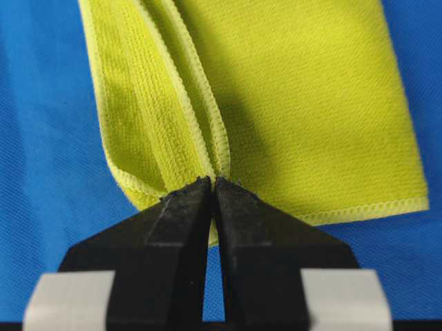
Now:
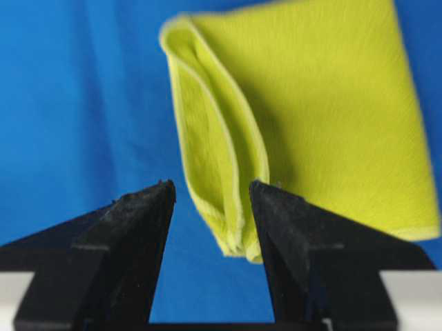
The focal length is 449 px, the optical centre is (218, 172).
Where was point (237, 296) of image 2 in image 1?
hidden
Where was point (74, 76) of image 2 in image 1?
out of view
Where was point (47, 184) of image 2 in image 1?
out of view
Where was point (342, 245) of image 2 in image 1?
on the gripper
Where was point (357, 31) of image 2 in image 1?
out of view
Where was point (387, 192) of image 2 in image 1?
[360, 154]
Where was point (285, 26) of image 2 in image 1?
out of view
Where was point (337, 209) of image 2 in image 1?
[296, 179]
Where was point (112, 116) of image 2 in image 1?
[15, 70]
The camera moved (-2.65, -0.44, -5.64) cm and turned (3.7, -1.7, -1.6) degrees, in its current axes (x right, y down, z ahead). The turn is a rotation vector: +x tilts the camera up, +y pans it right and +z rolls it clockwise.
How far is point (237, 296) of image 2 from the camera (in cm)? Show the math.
In image 1: hidden, so can't triangulate
Estimated depth ≈ 26.4 cm
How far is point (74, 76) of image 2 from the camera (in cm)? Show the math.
In image 1: out of view, so can't triangulate
Estimated depth ≈ 30.1 cm
